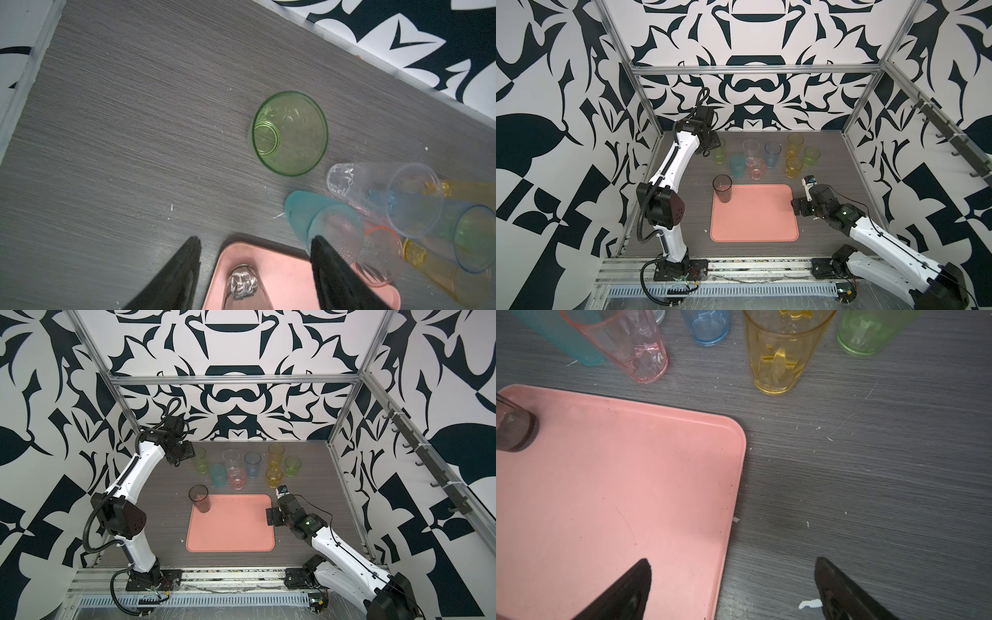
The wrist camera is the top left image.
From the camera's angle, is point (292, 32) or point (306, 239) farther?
point (292, 32)

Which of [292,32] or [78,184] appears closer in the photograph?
[78,184]

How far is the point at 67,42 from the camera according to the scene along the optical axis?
0.267 metres

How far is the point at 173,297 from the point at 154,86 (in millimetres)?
298

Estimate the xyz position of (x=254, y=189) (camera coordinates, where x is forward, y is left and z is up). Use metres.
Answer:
(0.314, -0.001, -0.070)

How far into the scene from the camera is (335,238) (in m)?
0.216

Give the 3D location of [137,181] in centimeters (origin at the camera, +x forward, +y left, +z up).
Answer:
(28.1, 19.0, -5.1)

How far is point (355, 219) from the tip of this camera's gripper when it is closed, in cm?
18.4

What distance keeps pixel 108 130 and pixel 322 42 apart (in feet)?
1.341

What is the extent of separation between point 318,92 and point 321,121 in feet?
0.580

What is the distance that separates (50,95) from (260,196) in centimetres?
36.2

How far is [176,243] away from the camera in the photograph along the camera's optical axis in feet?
0.951

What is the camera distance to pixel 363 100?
35.8cm

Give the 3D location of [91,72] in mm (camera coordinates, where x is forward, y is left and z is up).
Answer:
(272, 256, 111)

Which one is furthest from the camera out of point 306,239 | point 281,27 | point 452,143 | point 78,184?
point 452,143

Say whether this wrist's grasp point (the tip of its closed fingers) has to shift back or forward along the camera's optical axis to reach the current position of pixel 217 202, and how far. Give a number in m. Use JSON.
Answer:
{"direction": "forward", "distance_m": 0.208}

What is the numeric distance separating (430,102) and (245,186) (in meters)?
0.448

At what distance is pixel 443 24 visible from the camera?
28.6cm

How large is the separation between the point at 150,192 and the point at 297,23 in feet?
1.288

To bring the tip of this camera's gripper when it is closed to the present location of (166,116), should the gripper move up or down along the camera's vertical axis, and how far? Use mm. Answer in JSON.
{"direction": "up", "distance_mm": 100}

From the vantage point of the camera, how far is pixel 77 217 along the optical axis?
10.48 inches

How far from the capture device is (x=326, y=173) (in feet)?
1.118

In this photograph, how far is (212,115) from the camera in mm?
303

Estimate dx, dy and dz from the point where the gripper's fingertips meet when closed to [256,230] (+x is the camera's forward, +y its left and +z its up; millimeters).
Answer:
(219, -5, -89)

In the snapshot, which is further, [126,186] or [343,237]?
[126,186]

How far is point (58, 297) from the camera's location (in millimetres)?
261

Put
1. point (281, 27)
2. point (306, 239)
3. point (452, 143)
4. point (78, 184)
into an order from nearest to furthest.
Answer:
1. point (306, 239)
2. point (78, 184)
3. point (281, 27)
4. point (452, 143)
